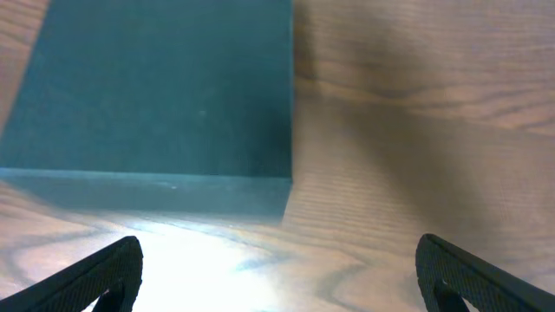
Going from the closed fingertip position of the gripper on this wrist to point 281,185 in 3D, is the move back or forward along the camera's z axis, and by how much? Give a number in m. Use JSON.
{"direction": "forward", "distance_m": 0.115}

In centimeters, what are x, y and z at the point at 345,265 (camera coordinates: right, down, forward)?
(7.7, 12.1, 30.5)

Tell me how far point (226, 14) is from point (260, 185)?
151 mm

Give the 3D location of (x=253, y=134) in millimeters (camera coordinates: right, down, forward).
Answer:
(-16, -15, 211)

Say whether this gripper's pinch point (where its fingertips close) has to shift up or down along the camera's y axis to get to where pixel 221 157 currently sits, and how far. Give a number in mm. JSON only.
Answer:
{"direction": "up", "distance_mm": 33}

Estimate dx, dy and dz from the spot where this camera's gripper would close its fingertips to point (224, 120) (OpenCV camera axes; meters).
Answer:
(-0.039, -0.061, 0.121)

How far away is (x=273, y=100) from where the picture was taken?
220 millimetres

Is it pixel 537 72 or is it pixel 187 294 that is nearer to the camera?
pixel 187 294

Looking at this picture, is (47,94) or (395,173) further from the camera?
(395,173)

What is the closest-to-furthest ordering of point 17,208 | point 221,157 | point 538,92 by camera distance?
point 221,157, point 17,208, point 538,92

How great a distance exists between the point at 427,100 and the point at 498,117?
9.2 cm

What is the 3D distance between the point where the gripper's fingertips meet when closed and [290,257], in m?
0.222

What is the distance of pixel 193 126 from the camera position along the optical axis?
0.214 meters

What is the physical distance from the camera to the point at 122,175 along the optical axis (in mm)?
200

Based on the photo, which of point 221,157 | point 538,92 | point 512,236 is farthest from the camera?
point 538,92

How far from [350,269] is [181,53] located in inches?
10.76

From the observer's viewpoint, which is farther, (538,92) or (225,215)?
(538,92)

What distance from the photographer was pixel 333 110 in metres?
0.327

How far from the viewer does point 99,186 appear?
0.712ft

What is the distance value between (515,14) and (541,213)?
252 mm

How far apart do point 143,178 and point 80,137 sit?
5.7 cm

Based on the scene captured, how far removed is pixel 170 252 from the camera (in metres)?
0.294

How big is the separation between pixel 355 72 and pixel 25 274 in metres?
0.414

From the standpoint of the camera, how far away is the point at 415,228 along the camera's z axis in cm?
31.5

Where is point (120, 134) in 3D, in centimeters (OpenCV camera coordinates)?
(-11.5, -1.5, 20.9)

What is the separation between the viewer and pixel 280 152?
0.205 meters

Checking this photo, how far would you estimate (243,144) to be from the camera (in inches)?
8.22
